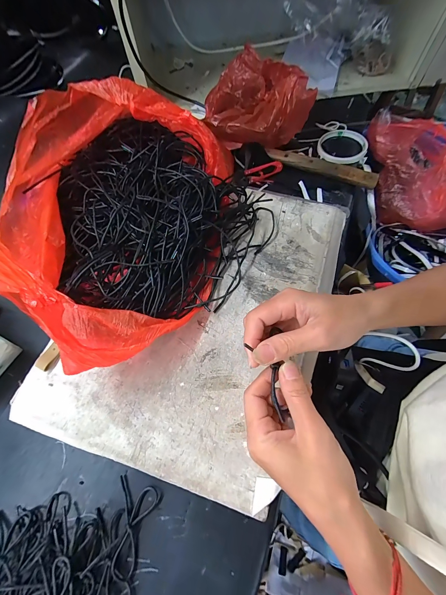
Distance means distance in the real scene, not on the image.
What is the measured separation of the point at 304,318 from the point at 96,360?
0.637 ft

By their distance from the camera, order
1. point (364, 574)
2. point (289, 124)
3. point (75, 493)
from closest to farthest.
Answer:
1. point (364, 574)
2. point (75, 493)
3. point (289, 124)

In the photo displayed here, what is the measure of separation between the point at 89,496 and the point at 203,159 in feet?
1.436

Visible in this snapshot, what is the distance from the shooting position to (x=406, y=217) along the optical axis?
569mm

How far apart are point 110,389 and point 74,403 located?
1.56 inches

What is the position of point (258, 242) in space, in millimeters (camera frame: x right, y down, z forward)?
(51, -79, 369)

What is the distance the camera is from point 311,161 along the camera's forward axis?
1.434ft

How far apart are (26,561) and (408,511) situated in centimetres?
36.0

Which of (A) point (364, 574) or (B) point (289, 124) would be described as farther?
(B) point (289, 124)

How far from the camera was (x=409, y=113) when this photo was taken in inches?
48.79

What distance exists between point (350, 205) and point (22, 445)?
562 millimetres

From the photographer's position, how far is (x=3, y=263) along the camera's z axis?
23.3 cm

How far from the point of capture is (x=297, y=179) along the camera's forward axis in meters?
0.441

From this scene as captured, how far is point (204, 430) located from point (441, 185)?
658mm

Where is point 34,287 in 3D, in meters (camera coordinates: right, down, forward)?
(-0.160, -0.008, 0.219)

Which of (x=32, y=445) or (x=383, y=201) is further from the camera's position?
(x=383, y=201)

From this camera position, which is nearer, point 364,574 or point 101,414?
point 364,574

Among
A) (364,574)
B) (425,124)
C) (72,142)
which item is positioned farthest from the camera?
(425,124)

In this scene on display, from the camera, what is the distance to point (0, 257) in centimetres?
23.9

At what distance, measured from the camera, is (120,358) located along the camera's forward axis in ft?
0.831

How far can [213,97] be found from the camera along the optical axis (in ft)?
1.690

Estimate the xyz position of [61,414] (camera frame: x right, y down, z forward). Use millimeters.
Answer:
(-176, 127, 280)

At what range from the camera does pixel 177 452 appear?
0.260m
